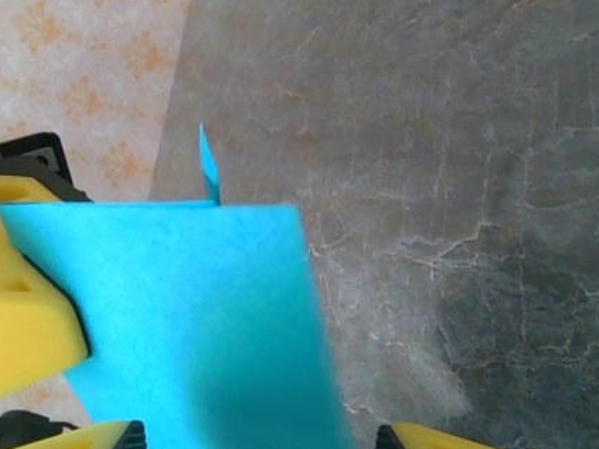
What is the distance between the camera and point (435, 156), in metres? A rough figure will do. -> about 0.19 metres
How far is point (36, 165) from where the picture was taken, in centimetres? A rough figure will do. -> about 16 centimetres
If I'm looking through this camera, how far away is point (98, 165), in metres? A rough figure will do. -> about 0.70 metres
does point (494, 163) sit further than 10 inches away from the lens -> no
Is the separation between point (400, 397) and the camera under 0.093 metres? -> no
